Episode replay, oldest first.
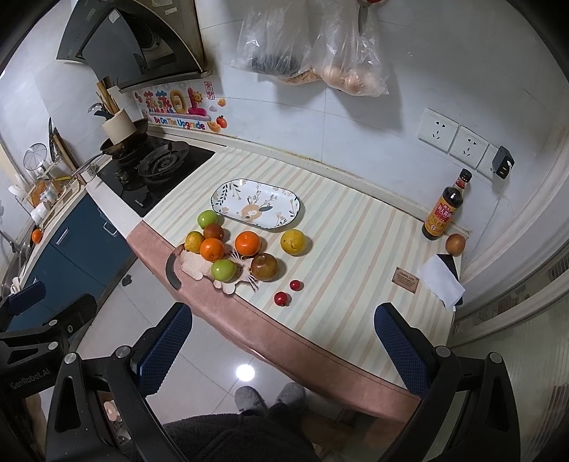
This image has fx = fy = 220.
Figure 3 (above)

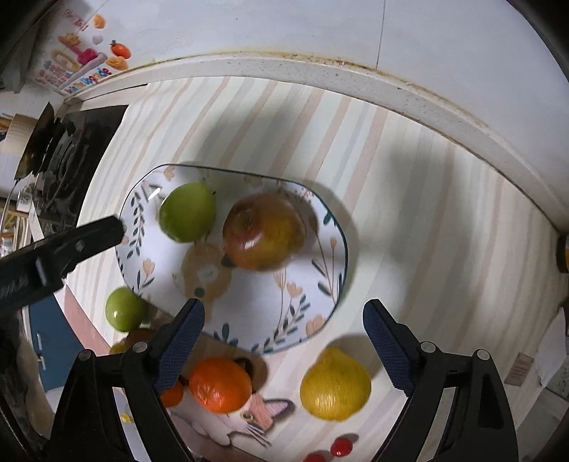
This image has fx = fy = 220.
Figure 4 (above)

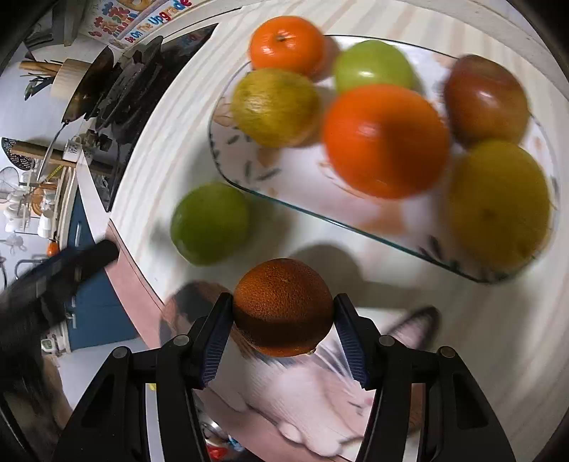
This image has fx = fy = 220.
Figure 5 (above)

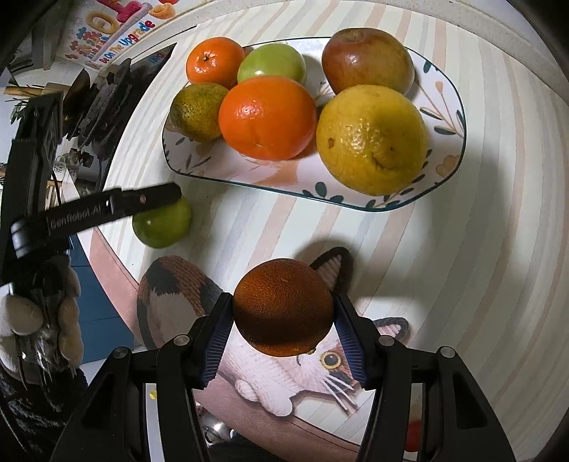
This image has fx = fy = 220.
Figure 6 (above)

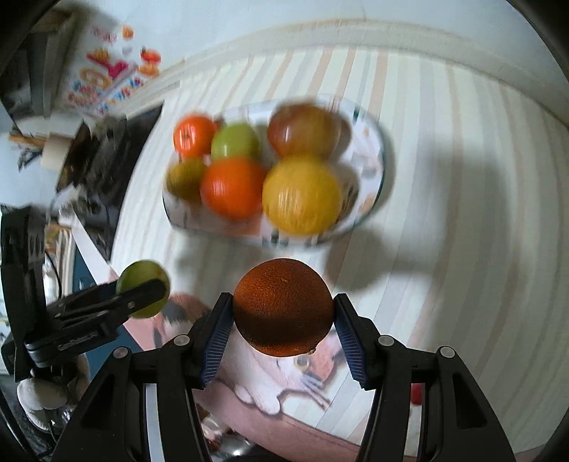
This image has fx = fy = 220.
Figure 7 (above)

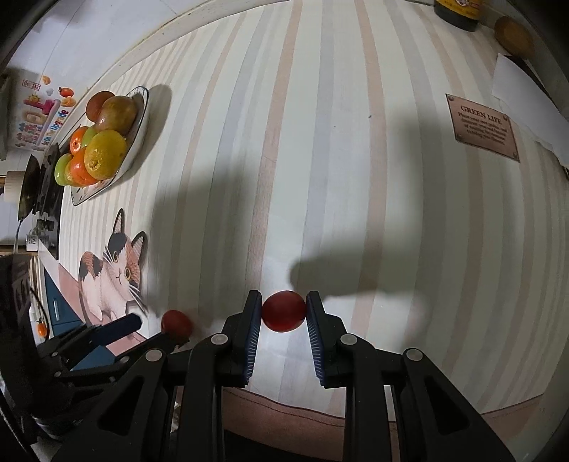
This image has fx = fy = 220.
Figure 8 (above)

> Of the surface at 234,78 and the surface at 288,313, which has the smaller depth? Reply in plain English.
The surface at 234,78 and the surface at 288,313 differ in depth, and the closer of them is the surface at 288,313.
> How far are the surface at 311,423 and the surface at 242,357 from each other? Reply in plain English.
Between the surface at 311,423 and the surface at 242,357, the distance is 14.1 cm.
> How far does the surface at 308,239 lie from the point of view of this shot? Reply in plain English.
Looking through the camera, the surface at 308,239 is about 14.9 cm away.
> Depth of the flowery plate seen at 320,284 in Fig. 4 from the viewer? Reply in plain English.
The flowery plate seen at 320,284 in Fig. 4 lies at roughly 18.6 cm from the camera.
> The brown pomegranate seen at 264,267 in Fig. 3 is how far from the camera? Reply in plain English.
The brown pomegranate seen at 264,267 in Fig. 3 is at a depth of 48.6 cm.
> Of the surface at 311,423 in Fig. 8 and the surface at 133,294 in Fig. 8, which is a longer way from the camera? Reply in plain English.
Of the pair the surface at 311,423 in Fig. 8 and the surface at 133,294 in Fig. 8, the one farther out is the surface at 133,294 in Fig. 8.
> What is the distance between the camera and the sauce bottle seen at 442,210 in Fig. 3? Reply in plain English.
The sauce bottle seen at 442,210 in Fig. 3 sits 46.4 cm from the camera.
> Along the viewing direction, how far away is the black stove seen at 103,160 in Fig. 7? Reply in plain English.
The black stove seen at 103,160 in Fig. 7 lies at roughly 46.5 cm from the camera.
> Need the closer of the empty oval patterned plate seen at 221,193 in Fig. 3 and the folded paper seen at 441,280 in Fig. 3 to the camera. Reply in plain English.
Looking at the empty oval patterned plate seen at 221,193 in Fig. 3 and the folded paper seen at 441,280 in Fig. 3, the camera sits closer to the folded paper.
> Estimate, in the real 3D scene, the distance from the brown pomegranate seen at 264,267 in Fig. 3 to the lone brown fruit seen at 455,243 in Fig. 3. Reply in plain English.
Between the brown pomegranate seen at 264,267 in Fig. 3 and the lone brown fruit seen at 455,243 in Fig. 3, the distance is 54.2 cm.
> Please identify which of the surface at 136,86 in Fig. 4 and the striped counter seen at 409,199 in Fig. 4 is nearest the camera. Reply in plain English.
Between the surface at 136,86 in Fig. 4 and the striped counter seen at 409,199 in Fig. 4, the lens is nearest to the striped counter seen at 409,199 in Fig. 4.
